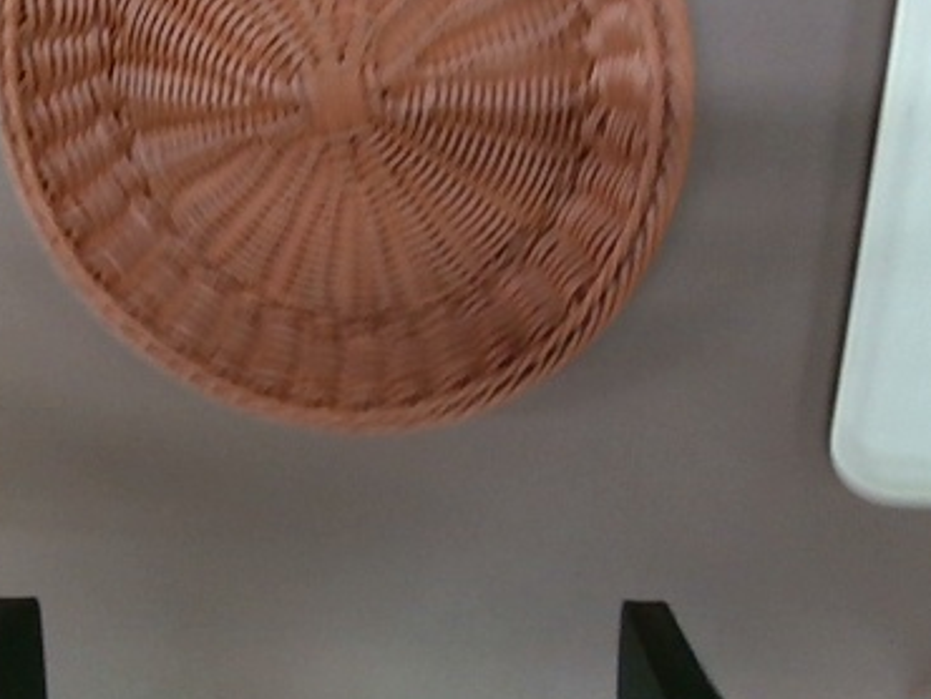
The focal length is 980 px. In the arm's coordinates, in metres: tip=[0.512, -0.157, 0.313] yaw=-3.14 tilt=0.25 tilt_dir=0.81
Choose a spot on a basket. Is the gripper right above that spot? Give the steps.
Basket: at (343, 61)
Where the gripper would land: (496, 192)
Offset right in the image ≈ -0.068 m
Offset up in the image ≈ 0.057 m
Image right, in the arm's axes = (cos(yaw), sin(yaw)) = (cos(-3.14), sin(-3.14)) = (-1.000, -0.002)
Image up, in the arm's axes = (-sin(yaw), cos(yaw)) = (0.002, -1.000)
Move = offset right × image right + offset up × image up = -0.068 × (-1.000, -0.002) + 0.057 × (0.002, -1.000) = (0.068, -0.057) m
Goal = tip + move = (0.512, -0.157) + (0.068, -0.057) = (0.580, -0.214) m
Length of the move = √(0.068² + (-0.057)²) = 0.089 m
Lined up (within 0.02 m)? 0.089 ≥ 0.02, so no
